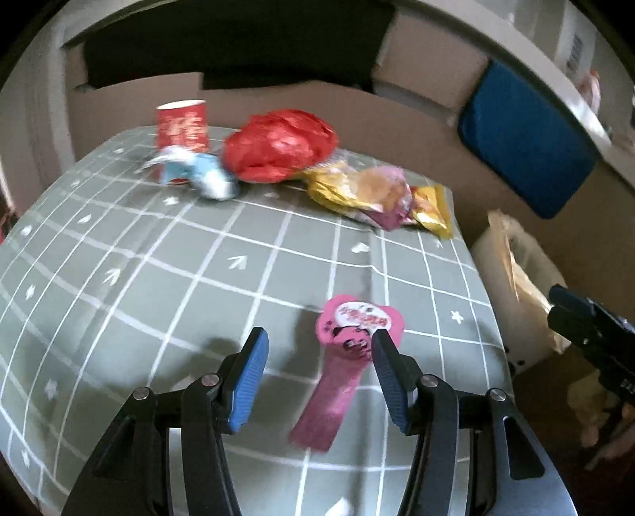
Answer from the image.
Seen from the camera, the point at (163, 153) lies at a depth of 148 millimetres.
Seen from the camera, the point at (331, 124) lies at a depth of 344 millimetres.
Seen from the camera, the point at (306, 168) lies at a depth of 223 millimetres.
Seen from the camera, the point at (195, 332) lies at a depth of 128 millimetres.
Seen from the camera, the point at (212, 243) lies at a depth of 176 millimetres.
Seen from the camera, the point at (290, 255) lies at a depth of 187 millimetres.
